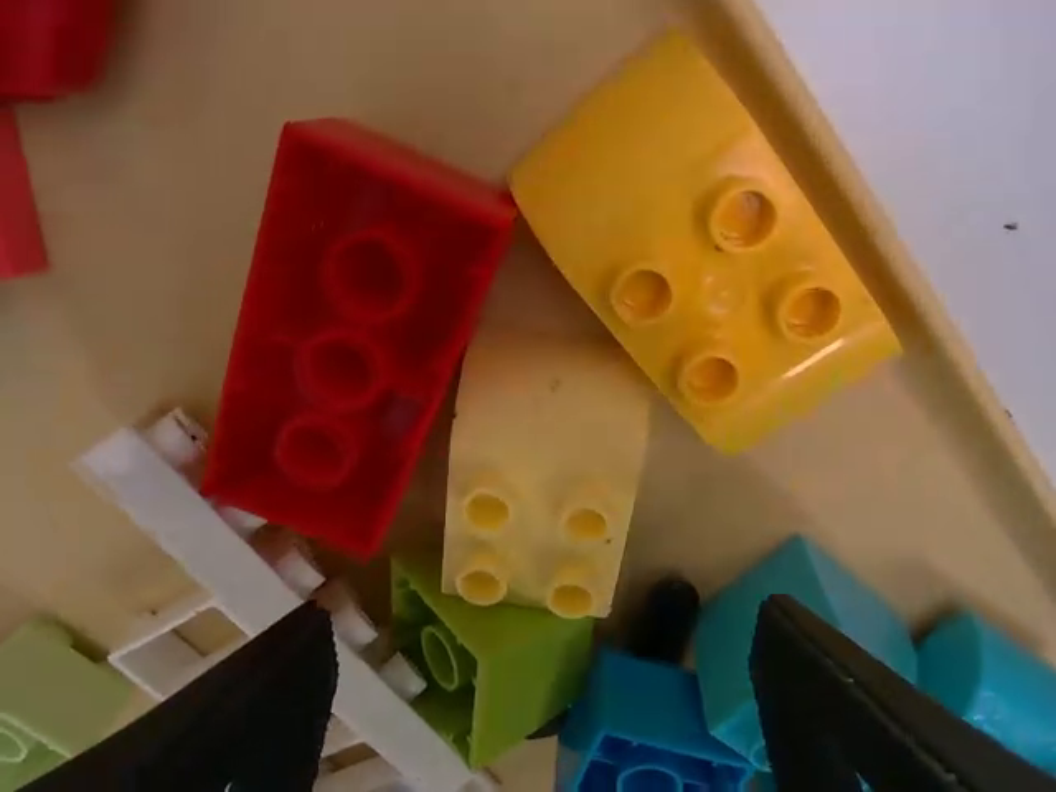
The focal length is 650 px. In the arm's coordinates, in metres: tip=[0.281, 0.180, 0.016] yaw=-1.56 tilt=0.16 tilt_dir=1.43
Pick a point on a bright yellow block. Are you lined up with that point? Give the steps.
Bright yellow block: at (677, 182)
Where the gripper would land: (564, 546)
Gap right in the picture: about 0.015 m
Gap up in the picture: about 0.062 m
Picture right, in the arm's axes = (cos(yaw), sin(yaw)) = (cos(-1.56), sin(-1.56)) = (0.011, -1.000)
Picture up, in the arm's axes = (-sin(yaw), cos(yaw)) = (1.000, 0.011)
Move = gap right * picture right + gap up * picture up = 0.015 * (0.011, -1.000) + 0.062 * (1.000, 0.011) = (0.062, -0.014) m
New position = tip + move = (0.281, 0.180) + (0.062, -0.014) = (0.343, 0.166) m
Distance to move = sqrt(0.062^2 + (-0.014)^2) = 0.064 m
Lined up (within 0.02 m)? 0.064 >= 0.02, so no
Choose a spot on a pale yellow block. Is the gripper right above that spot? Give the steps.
Pale yellow block: at (546, 414)
Where the gripper would land: (564, 546)
Gap right in the picture: about -0.004 m
Gap up in the picture: about 0.024 m
Picture right, in the arm's axes = (cos(yaw), sin(yaw)) = (cos(-1.56), sin(-1.56)) = (0.011, -1.000)
Picture up, in the arm's axes = (-sin(yaw), cos(yaw)) = (1.000, 0.011)
Move = gap right * picture right + gap up * picture up = -0.004 * (0.011, -1.000) + 0.024 * (1.000, 0.011) = (0.024, 0.004) m
New position = tip + move = (0.281, 0.180) + (0.024, 0.004) = (0.305, 0.184) m
Distance to move = sqrt(0.024^2 + 0.004^2) = 0.024 m
Lined up (within 0.02 m)? 0.024 >= 0.02, so no
